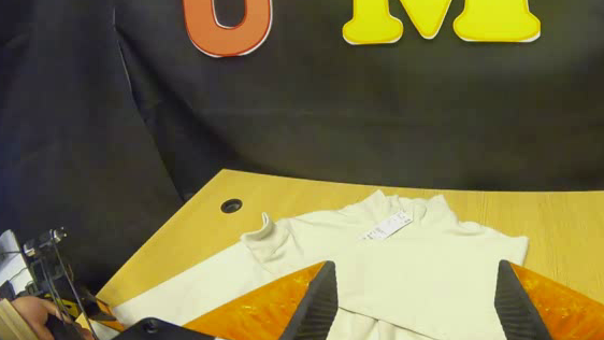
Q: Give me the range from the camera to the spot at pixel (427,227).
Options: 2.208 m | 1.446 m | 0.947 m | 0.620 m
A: 0.620 m
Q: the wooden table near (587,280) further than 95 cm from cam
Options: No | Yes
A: No
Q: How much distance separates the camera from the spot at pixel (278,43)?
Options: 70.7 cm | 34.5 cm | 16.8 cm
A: 70.7 cm
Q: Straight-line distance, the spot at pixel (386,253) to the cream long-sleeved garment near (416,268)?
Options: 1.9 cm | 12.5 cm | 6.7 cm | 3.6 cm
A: 6.7 cm
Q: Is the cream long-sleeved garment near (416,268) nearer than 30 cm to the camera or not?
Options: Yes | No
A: No
